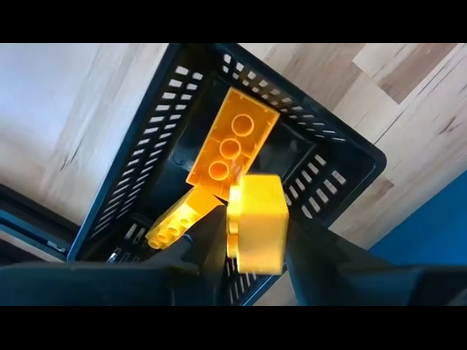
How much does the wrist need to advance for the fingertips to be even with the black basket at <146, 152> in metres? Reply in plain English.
The gripper's remaining advance to be level with the black basket at <146, 152> is 0.037 meters.
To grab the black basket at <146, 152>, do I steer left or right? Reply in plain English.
Compared with the jaws, the black basket at <146, 152> is off to the left.
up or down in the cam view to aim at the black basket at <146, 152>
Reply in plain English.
In the camera picture, the vertical way to aim at the black basket at <146, 152> is up.
